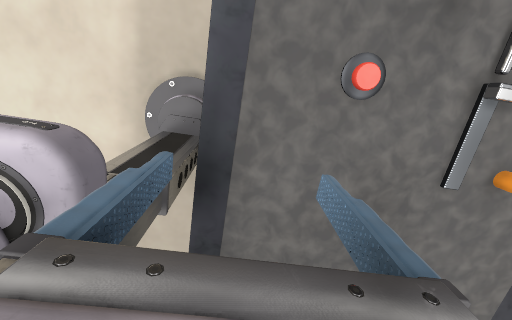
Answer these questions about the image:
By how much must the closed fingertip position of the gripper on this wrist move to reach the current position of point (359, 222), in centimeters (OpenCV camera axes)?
(6.8, 2.2, -7.0)

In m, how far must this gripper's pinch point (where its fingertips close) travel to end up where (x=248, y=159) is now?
0.325

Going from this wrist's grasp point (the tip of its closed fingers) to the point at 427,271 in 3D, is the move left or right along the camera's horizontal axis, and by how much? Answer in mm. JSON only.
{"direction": "right", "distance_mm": 81}

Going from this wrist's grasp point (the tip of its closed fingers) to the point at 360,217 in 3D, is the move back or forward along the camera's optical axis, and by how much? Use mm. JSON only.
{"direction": "back", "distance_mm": 67}

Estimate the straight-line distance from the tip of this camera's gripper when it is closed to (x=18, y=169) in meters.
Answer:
0.270

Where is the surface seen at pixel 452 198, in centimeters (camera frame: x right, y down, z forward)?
(48.5, 9.5, 58.4)

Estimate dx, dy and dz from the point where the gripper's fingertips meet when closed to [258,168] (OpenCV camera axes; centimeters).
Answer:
(1.3, 0.5, 33.2)

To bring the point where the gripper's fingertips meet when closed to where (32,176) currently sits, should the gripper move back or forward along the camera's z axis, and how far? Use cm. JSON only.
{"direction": "forward", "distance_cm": 6.5}

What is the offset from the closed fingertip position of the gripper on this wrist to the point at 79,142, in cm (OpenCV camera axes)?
(-22.4, -3.7, 10.2)

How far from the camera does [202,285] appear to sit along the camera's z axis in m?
0.063

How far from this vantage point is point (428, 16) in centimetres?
45.9

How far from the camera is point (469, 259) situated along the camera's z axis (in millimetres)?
644

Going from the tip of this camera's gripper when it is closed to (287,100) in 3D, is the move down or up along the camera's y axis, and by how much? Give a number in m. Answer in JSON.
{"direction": "up", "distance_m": 0.139}

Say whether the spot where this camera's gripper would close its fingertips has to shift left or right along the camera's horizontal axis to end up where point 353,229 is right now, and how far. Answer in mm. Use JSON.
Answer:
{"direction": "right", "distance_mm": 67}

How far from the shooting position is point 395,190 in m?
0.571

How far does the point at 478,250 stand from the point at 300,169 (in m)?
0.551

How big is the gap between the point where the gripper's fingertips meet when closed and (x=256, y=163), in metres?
0.328

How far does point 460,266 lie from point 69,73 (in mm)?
1836

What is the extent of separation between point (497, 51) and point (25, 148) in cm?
80.9

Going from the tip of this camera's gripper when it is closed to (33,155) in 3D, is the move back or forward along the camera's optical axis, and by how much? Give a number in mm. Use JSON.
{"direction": "forward", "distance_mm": 58}
